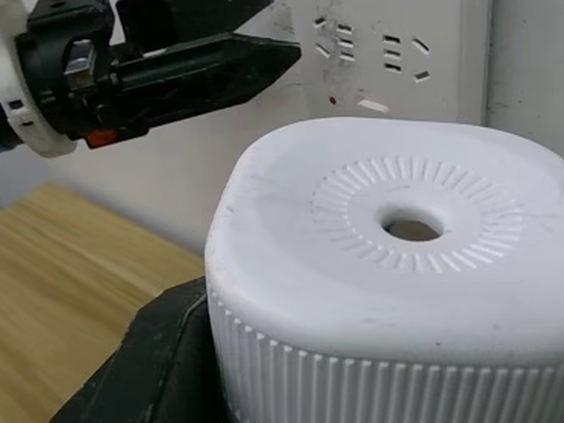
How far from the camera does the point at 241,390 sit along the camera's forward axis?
75 millimetres

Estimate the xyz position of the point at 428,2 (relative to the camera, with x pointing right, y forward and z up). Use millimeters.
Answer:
(54, 216, 78)

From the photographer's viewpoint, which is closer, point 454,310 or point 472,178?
point 454,310

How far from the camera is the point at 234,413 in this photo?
80mm

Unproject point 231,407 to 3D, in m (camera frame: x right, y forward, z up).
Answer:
(-0.007, 0.080, -0.026)

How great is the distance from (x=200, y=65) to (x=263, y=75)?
0.081ft

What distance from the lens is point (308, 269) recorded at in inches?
2.75

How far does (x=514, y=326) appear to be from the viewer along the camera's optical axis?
0.203 ft

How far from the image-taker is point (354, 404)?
0.066 m

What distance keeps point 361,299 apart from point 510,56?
0.683 feet

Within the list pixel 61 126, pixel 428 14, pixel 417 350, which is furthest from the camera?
pixel 61 126

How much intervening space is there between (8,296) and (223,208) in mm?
526

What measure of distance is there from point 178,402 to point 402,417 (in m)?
0.027

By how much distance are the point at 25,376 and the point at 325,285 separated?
1.539 feet

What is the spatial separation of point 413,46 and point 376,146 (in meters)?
0.147

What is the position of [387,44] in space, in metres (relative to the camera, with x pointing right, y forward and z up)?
(0.043, 0.240, 0.068)

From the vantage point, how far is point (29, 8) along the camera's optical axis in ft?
1.604

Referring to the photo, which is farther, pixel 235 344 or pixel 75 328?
pixel 75 328

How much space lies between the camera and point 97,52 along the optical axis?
24.6cm

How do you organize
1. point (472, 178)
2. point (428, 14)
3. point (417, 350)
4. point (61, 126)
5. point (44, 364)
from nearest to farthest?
point (417, 350) → point (472, 178) → point (428, 14) → point (61, 126) → point (44, 364)

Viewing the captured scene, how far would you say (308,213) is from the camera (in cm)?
8.1

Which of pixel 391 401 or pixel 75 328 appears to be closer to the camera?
pixel 391 401

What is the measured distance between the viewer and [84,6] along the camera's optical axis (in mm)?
253
